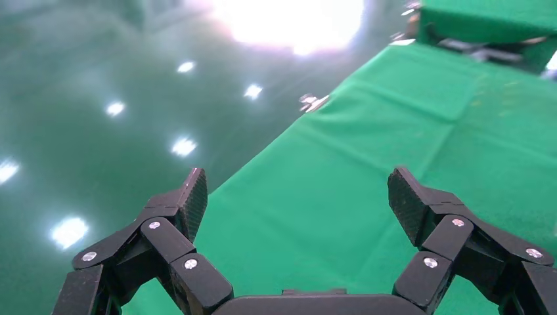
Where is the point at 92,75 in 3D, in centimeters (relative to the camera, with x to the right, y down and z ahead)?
(-55.5, -25.6, 84.4)

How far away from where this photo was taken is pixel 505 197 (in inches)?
23.18

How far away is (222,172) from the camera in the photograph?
625 mm

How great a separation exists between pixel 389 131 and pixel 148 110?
2.040ft

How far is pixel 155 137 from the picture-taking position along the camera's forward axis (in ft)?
2.26

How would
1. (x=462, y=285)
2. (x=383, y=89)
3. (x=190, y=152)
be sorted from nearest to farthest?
(x=462, y=285) < (x=190, y=152) < (x=383, y=89)

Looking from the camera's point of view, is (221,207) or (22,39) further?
(22,39)

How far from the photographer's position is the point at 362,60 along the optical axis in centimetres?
92.2

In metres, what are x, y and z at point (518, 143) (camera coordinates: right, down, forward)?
(0.581, -0.043, 0.687)

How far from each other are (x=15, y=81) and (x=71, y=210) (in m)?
0.54

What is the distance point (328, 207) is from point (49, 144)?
2.171 ft

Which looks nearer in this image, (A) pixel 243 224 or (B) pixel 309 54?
(A) pixel 243 224

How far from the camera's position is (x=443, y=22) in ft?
4.10

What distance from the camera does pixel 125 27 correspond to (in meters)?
1.03

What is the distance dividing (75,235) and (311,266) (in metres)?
0.44

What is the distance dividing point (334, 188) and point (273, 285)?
0.23 m

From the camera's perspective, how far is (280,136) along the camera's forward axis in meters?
0.70

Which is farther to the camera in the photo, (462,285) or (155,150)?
(155,150)

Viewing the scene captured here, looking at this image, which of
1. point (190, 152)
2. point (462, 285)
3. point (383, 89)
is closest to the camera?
point (462, 285)

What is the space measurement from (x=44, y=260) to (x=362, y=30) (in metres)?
1.12

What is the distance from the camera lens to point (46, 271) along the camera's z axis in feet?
1.59

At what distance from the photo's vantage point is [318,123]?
728mm

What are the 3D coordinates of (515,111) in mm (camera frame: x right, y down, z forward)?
(641, -135, 766)
